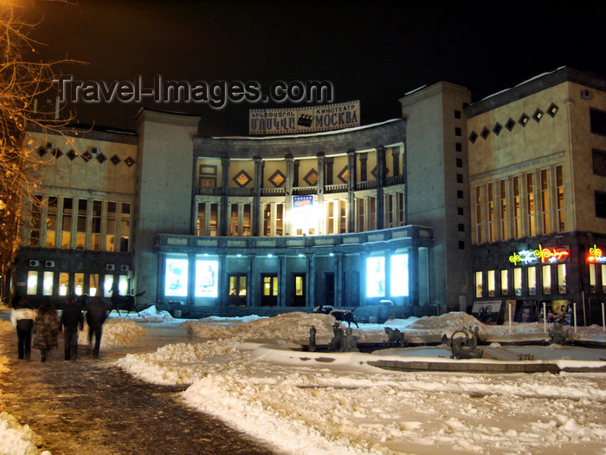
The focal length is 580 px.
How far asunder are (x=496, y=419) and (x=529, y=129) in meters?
38.9

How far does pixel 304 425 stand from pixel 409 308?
3834 centimetres

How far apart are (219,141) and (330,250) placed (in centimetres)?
1607

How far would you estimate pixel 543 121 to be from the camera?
4256 cm

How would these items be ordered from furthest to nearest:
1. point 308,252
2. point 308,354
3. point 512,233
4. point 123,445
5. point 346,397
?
point 308,252
point 512,233
point 308,354
point 346,397
point 123,445

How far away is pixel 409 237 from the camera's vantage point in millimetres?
46438

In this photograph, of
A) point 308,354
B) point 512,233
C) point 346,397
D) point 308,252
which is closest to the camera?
point 346,397

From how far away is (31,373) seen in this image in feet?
48.2

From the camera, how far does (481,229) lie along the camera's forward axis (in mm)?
47594

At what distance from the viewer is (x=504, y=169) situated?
45750 mm

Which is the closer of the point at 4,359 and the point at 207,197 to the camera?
the point at 4,359

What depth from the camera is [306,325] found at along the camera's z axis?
91.2 feet

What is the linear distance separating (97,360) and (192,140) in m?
42.2

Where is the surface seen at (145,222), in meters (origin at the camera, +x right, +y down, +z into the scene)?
(-15.09, -0.50, 55.34)

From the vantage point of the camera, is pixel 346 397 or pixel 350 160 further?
pixel 350 160

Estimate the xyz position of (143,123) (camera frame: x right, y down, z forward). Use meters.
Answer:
(-15.79, -10.27, 56.97)

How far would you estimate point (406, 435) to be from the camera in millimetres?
7980

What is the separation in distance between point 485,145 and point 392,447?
43.7m

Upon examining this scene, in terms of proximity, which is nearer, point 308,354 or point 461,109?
point 308,354

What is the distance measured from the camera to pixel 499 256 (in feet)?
149

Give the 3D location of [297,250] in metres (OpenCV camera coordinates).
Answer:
(-0.53, 2.11, 54.00)

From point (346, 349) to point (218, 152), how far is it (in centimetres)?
4160

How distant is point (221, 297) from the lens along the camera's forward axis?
2170 inches
